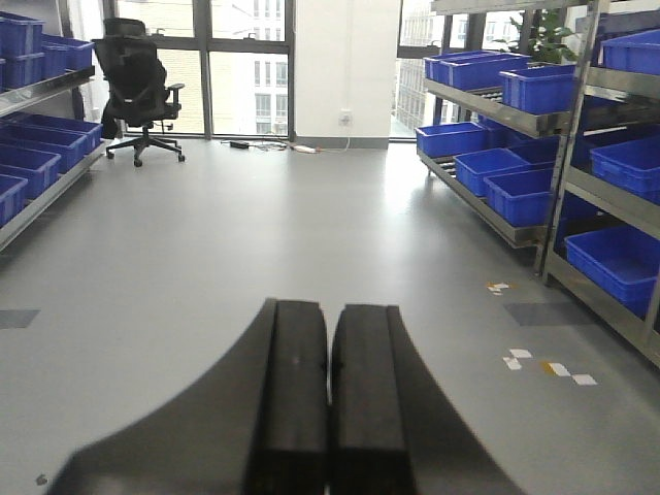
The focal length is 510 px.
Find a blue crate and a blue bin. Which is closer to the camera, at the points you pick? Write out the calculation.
Blue crate: at (480, 162), depth ≈ 308.7 cm
Blue bin: at (635, 52), depth ≈ 171.9 cm
Comparison: 171.9 < 308.7
Answer: blue bin
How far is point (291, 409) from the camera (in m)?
0.080
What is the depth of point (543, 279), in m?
2.289
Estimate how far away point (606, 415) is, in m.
1.522
